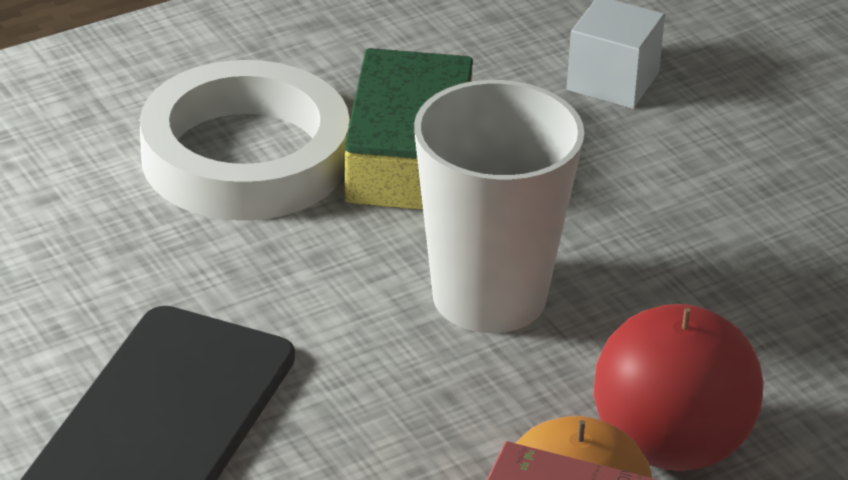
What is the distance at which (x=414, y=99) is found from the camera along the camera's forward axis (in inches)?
51.33

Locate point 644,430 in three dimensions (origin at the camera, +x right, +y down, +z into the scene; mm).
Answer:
(94, 82, 1115)

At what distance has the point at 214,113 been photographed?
1349mm

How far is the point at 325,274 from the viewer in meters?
1.253

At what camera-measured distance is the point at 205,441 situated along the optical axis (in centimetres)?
114.6

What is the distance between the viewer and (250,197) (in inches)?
50.23

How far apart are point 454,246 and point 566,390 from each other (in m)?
0.084

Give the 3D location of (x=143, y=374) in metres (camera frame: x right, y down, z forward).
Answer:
(-0.127, 0.061, 1.179)

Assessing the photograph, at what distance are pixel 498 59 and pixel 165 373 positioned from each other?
0.314 m

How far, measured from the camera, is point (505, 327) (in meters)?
1.220

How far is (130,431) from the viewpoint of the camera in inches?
45.25

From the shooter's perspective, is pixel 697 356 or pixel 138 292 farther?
pixel 138 292

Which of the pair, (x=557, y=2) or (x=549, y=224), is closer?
(x=549, y=224)

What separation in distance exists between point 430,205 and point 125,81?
0.841 feet

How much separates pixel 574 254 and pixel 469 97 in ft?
0.355

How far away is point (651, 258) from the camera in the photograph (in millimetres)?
1270

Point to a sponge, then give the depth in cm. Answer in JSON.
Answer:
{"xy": [391, 121], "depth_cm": 128.8}

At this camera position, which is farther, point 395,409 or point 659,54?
point 659,54
